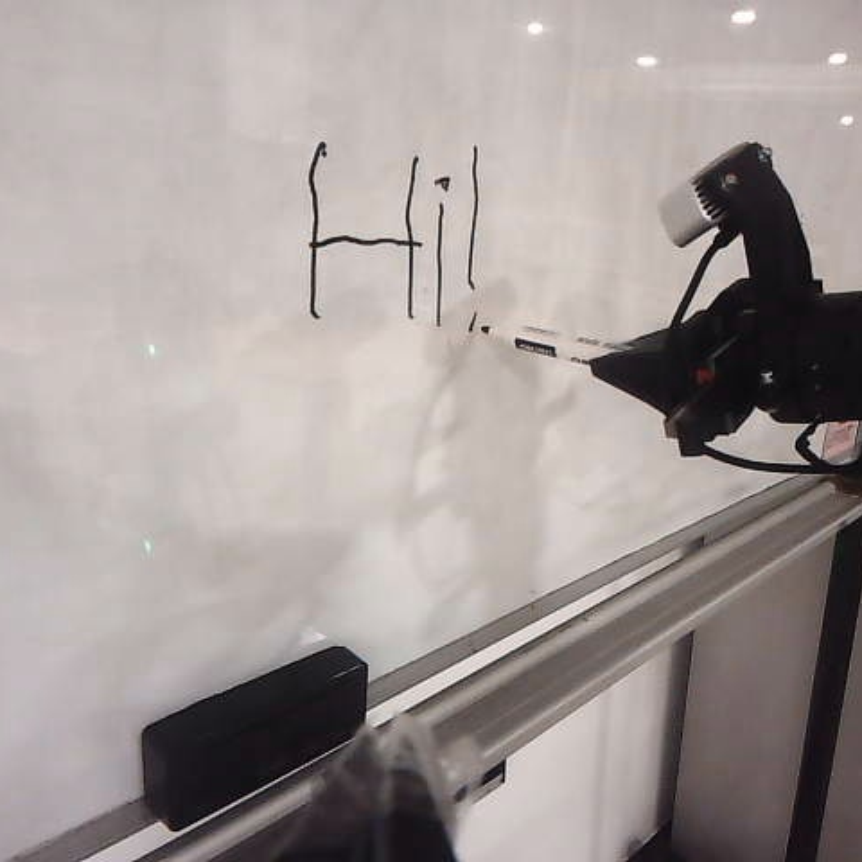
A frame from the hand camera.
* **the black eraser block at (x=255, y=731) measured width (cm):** 5.6
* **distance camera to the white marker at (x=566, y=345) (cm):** 47.9
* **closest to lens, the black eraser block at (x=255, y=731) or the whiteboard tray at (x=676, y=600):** black eraser block
